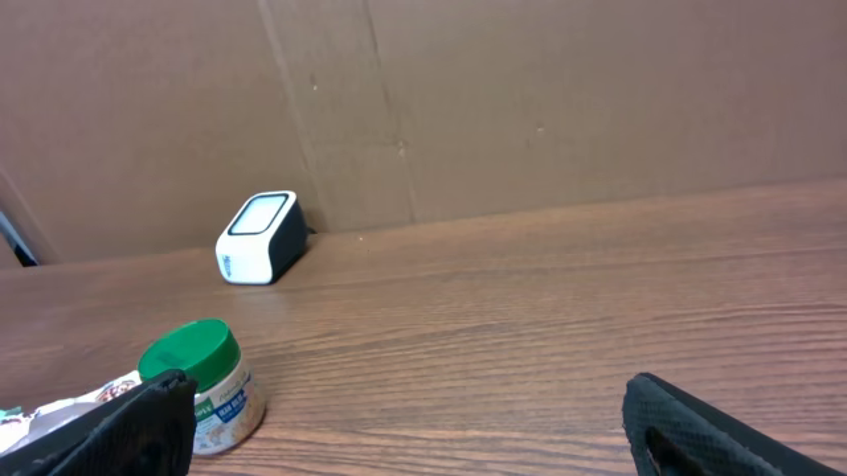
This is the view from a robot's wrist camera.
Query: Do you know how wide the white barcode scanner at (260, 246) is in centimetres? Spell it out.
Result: fourteen centimetres
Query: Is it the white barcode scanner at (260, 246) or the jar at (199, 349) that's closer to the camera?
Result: the jar
